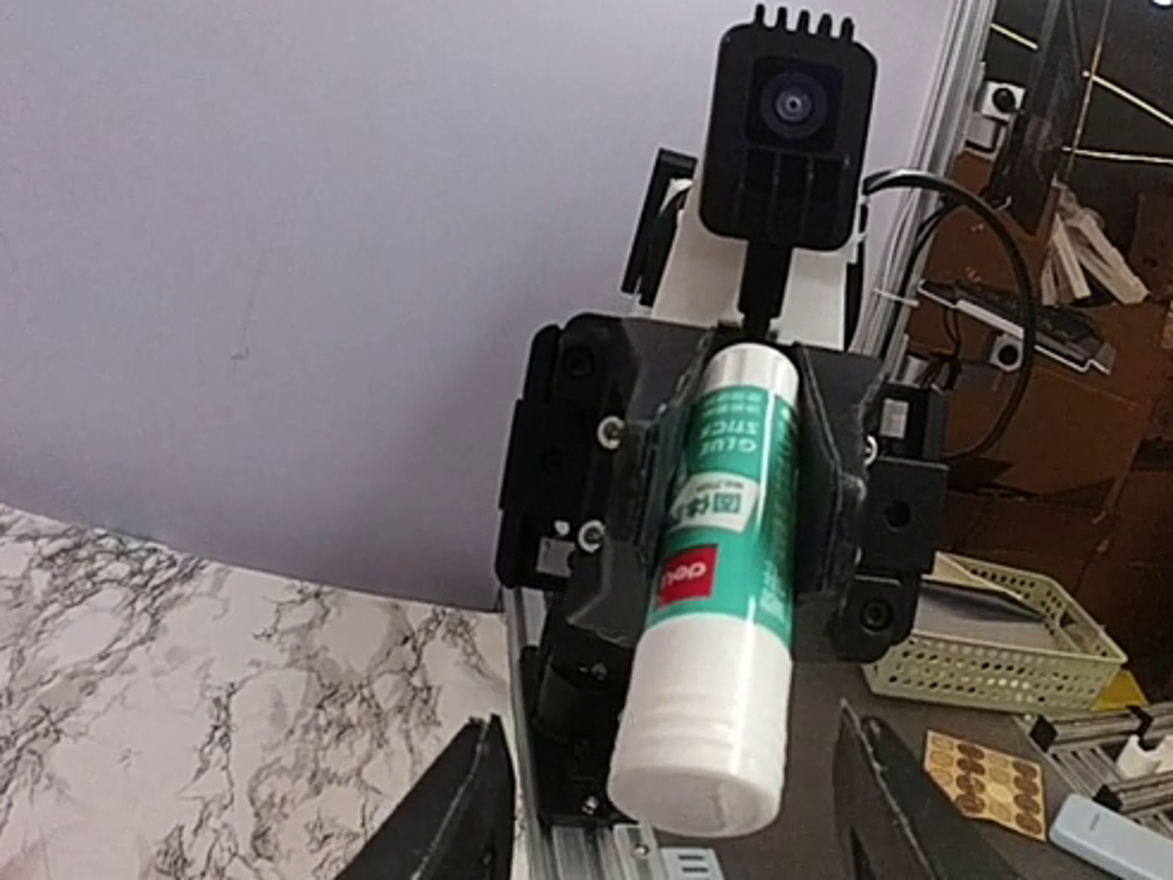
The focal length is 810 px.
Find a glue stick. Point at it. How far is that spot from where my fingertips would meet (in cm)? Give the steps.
Where the fingertips would meet: at (673, 759), depth ≈ 9.3 cm
Glue stick: at (694, 771), depth ≈ 7.5 cm
Ahead = object depth - fingertip depth = 7.5 - 9.3 = -1.8 cm
Right of the fingertips ≈ 0.2 cm
Down from the fingertips ≈ -0.9 cm
Straight-line distance = sqrt(ahead^2 + right^2 + down^2) = sqrt((-1.8)^2 + 0.2^2 + (-0.9)^2) = 2.0 cm
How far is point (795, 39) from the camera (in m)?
0.17
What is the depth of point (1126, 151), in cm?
260.9
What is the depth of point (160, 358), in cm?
63.2
